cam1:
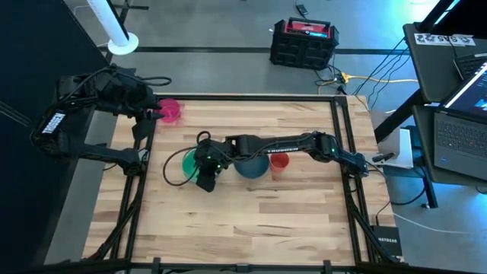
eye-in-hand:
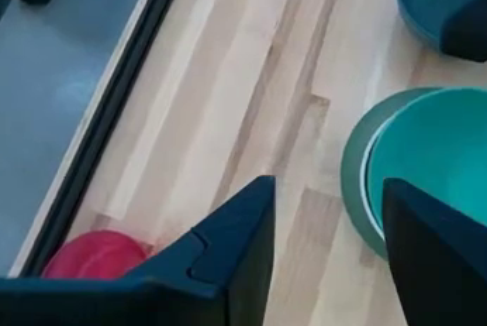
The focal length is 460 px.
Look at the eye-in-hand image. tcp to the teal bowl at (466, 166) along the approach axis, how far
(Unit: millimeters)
289 mm
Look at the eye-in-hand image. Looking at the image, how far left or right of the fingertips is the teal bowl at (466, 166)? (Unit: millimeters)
158 mm right
